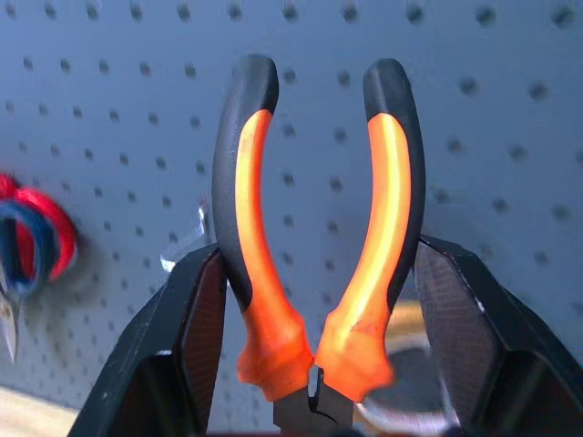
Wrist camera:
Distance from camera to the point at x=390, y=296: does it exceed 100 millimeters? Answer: No.
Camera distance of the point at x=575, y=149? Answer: Around 14.3 centimeters.
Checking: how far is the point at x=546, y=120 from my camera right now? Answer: Around 14.2 centimeters.
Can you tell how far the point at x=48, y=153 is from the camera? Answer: Around 21.6 centimeters.
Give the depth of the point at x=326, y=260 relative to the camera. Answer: Around 19.7 centimeters.
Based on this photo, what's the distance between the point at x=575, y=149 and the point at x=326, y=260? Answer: Around 12.0 centimeters.
